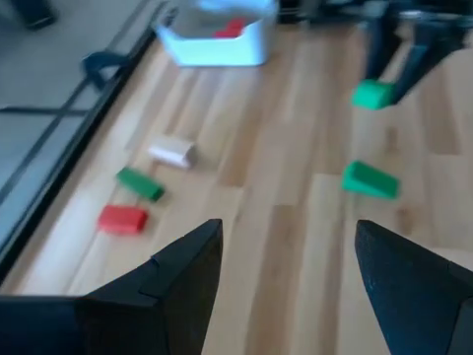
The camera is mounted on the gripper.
<question>Gust hitting the green block located at (367, 180) on its outward-facing side: would it move left or right in the photo?</question>
<answer>left</answer>
<question>Is it wrong to say the green block located at (367, 180) isn't to the right of the red block located at (121, 218)?</question>
<answer>yes</answer>
<question>In a left-to-right scan of the image, is the red block located at (121, 218) met before or after the midpoint?</question>
<answer>before</answer>
